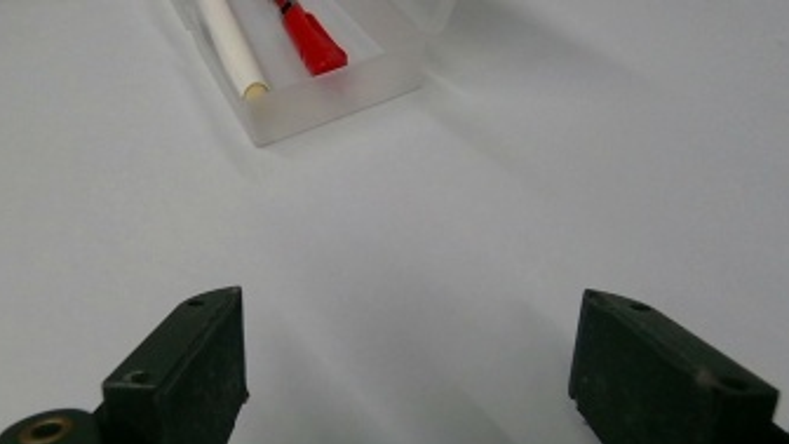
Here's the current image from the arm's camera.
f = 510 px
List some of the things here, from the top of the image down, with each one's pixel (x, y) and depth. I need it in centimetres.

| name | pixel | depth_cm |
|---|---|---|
| translucent plastic box | [383, 41] | 20.6 |
| red marker | [318, 50] | 19.2 |
| white marker | [235, 55] | 19.0 |

